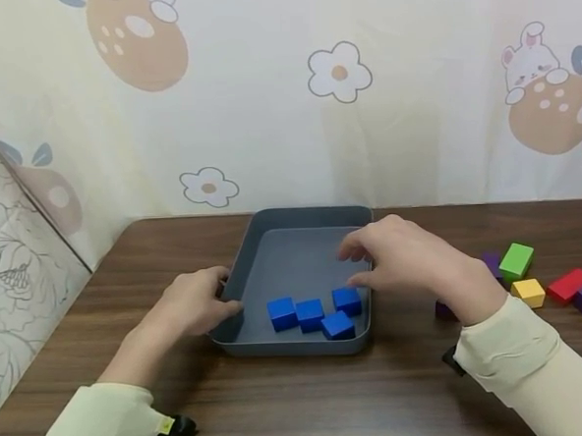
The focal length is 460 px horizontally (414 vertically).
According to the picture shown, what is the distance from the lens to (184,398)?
526 mm

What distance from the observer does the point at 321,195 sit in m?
0.752

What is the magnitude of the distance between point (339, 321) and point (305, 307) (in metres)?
0.049

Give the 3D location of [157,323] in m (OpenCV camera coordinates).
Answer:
(-0.130, 0.117, 0.488)

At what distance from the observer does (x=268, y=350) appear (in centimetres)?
55.1

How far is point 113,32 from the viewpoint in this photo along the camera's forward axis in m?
0.617

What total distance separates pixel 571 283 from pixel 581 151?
243 mm

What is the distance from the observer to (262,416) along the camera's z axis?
48.7 centimetres

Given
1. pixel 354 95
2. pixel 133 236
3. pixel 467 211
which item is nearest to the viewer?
pixel 354 95

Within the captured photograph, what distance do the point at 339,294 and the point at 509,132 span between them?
371 mm

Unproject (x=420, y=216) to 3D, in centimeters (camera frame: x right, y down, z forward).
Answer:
(20.7, -0.4, 71.4)

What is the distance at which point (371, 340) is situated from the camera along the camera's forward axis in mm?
536

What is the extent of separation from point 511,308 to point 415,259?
94 millimetres

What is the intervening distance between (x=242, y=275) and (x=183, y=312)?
0.161 metres

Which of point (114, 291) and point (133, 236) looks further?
point (133, 236)

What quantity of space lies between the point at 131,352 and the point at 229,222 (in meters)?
0.354

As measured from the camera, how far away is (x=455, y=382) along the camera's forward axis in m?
0.471

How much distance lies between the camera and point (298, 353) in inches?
21.38

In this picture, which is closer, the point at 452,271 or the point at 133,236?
the point at 452,271

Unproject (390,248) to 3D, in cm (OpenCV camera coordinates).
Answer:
(9.3, 3.2, 42.4)

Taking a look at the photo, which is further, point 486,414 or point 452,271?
point 486,414

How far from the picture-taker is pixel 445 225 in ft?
2.199

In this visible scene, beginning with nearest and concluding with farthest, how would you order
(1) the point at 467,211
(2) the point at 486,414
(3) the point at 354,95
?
(2) the point at 486,414 → (3) the point at 354,95 → (1) the point at 467,211
